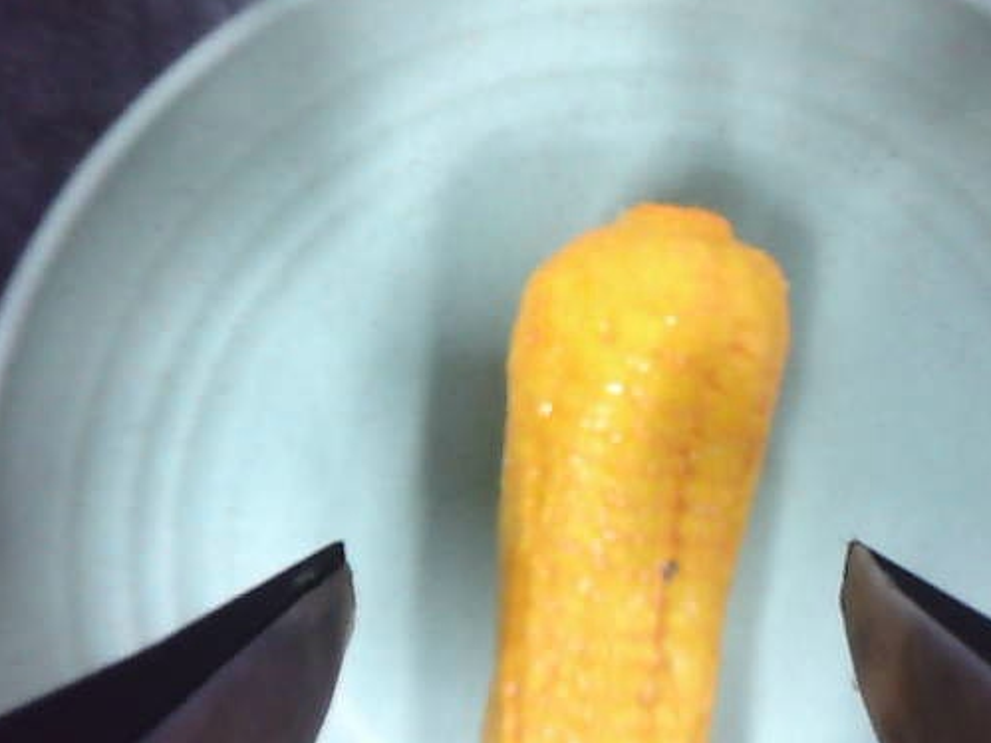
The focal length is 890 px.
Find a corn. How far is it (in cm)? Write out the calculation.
Location: (634, 517)
Endpoints: (499, 532), (737, 549)
Span in pixels = √((737 − 499)² + (549 − 532)²) = 239 px
Real span ≈ 3.3 cm
Distance from the camera = focal length × real span ÷ span in pixels = 890 × 3.3 ÷ 239 = 12.3 cm
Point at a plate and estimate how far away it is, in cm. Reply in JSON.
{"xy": [189, 316], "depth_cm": 14.4}
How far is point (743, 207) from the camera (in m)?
0.149
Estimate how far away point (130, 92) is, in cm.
15.3
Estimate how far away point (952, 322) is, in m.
0.150
